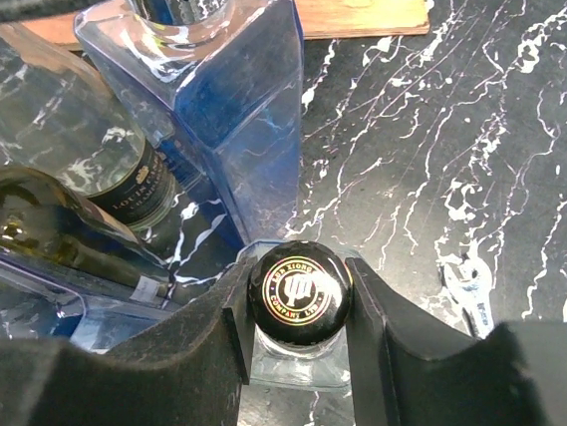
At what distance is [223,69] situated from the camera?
0.470 feet

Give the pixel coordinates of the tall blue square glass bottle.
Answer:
(233,117)

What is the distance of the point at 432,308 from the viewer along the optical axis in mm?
384

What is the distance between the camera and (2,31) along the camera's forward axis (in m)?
0.210

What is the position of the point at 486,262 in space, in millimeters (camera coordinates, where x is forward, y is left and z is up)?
(393, -190, -47)

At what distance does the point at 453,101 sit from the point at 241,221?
0.983ft

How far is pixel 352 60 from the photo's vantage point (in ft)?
1.504

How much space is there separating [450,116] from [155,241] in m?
0.319

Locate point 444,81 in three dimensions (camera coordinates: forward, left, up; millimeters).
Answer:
(449, -172, 140)

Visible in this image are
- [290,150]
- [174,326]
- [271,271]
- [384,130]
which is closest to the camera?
[174,326]

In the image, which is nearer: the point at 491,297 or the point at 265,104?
the point at 265,104

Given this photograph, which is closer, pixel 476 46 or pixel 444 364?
pixel 444 364

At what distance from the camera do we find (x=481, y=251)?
0.397m

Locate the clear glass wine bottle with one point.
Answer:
[300, 368]

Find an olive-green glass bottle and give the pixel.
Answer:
[23, 222]

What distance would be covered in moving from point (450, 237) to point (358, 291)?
323 millimetres

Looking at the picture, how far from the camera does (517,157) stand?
0.423 m

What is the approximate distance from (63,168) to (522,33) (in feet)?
1.574

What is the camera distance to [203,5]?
0.414ft

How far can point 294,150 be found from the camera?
0.241 m
